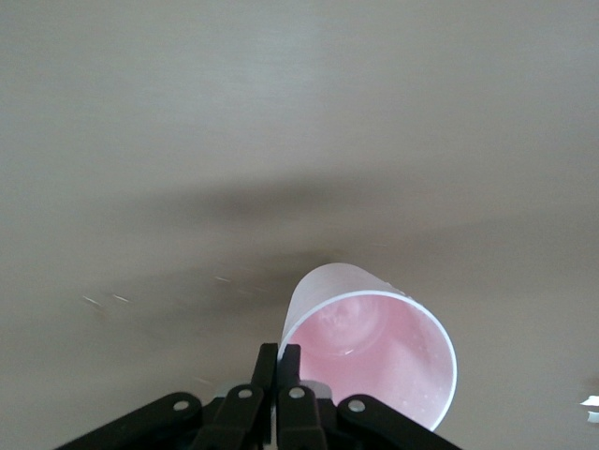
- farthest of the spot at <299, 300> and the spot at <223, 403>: spot at <299, 300>
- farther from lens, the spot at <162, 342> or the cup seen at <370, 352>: spot at <162, 342>
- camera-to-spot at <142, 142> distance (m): 0.26
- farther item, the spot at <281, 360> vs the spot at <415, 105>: spot at <415, 105>
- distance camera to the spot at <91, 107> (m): 0.25
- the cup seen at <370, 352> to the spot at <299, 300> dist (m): 0.06
